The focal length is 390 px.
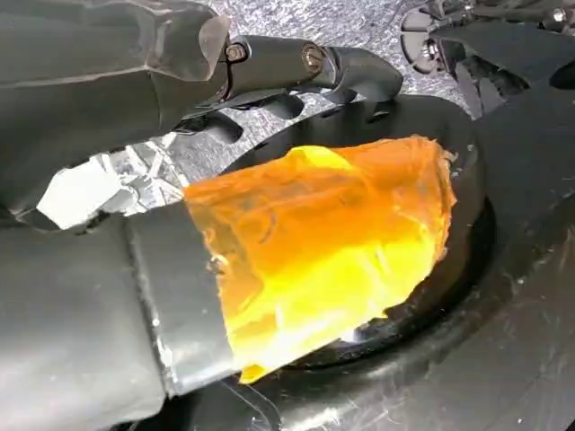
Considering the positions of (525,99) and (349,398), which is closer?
(349,398)

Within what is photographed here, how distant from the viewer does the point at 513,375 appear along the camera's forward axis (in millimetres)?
112

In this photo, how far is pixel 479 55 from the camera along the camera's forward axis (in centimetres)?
29.5

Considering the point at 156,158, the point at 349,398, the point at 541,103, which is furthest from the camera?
the point at 156,158

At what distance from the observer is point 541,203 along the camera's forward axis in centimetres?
11.7

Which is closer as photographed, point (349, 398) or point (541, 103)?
point (349, 398)

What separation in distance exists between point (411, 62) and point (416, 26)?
1.87 inches

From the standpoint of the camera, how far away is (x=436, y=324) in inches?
3.87

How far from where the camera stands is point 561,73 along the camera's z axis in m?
0.19

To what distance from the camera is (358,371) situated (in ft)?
0.32

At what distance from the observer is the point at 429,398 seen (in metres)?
0.10

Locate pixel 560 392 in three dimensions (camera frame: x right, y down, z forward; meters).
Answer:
(0.092, 0.060, 0.128)

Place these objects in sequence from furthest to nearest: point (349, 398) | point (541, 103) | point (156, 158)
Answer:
point (156, 158), point (541, 103), point (349, 398)

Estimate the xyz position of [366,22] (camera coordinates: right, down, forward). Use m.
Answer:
(0.111, -0.271, 0.541)

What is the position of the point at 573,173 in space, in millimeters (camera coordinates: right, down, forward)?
(92, -13, 123)

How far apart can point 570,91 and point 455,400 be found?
0.15m

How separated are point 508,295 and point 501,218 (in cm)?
2.6

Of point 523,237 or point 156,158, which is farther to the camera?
point 156,158

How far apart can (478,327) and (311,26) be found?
1.876 ft

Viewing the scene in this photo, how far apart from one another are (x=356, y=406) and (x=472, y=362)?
1.36 inches

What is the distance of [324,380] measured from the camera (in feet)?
0.32

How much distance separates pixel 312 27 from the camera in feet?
1.90

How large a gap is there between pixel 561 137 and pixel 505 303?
0.08m
